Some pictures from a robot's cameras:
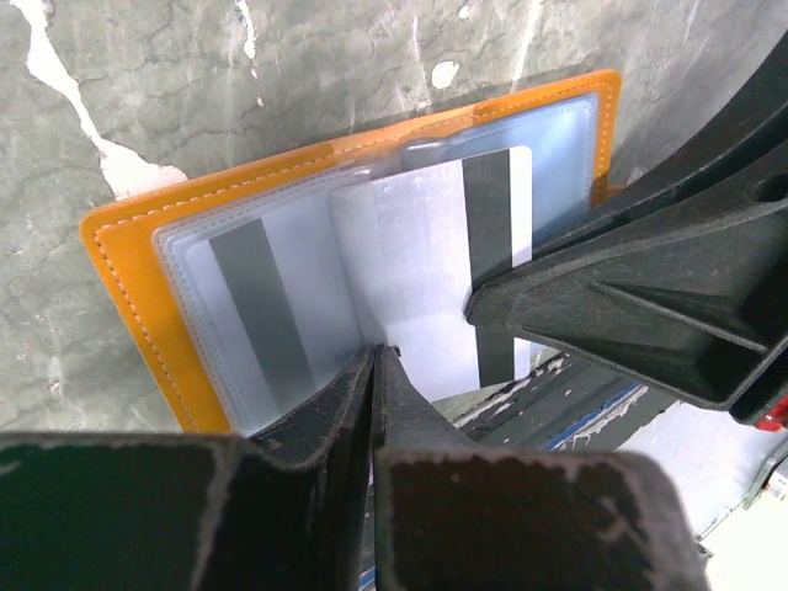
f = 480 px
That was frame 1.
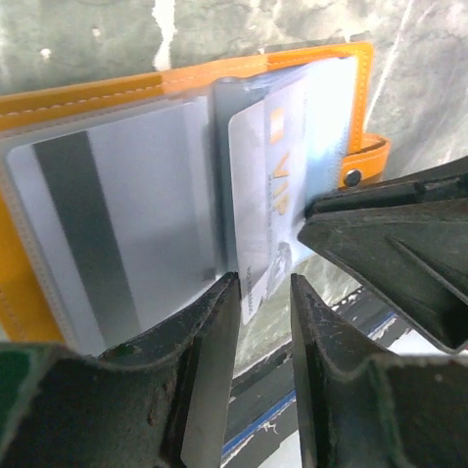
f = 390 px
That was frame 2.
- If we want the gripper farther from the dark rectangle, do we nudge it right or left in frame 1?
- Right.
